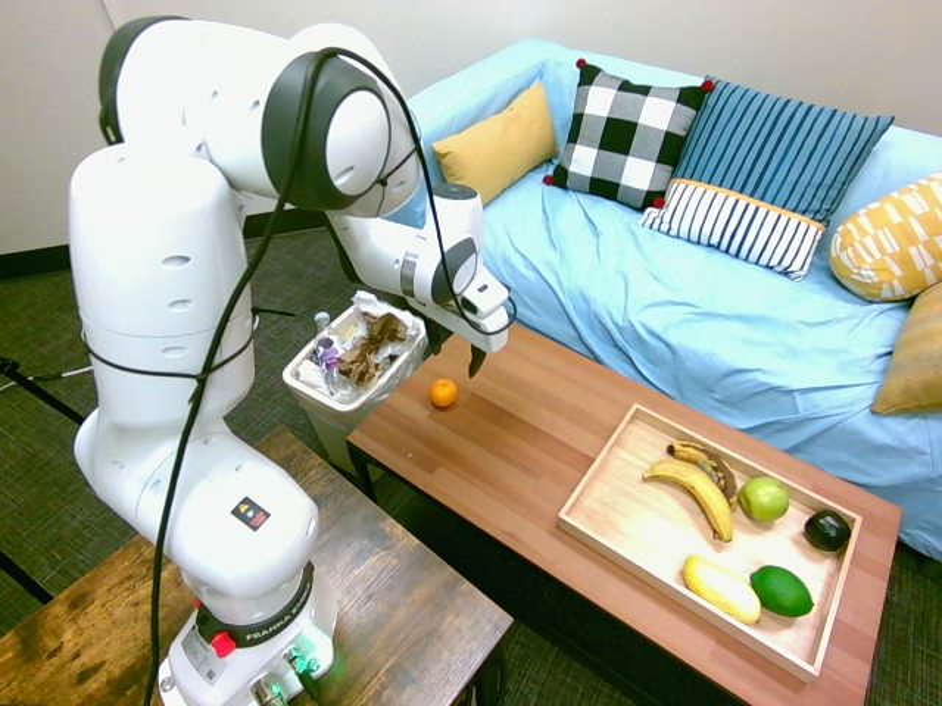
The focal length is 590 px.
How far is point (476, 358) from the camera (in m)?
1.012
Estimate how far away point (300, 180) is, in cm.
38.6
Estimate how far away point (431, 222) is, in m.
0.806
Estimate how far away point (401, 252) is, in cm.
79.4
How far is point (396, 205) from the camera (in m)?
0.587
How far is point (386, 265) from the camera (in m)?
0.799
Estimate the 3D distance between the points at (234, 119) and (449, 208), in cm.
43.6
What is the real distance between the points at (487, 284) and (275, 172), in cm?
55.1
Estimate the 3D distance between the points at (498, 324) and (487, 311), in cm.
3.8
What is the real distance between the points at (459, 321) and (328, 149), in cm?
60.1
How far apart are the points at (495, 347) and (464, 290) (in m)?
0.149
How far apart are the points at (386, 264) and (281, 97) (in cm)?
41.1
